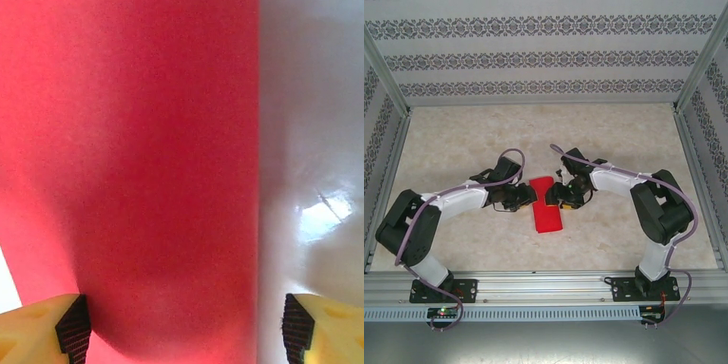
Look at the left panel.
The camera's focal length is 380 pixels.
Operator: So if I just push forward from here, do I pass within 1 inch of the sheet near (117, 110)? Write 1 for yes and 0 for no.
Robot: 0
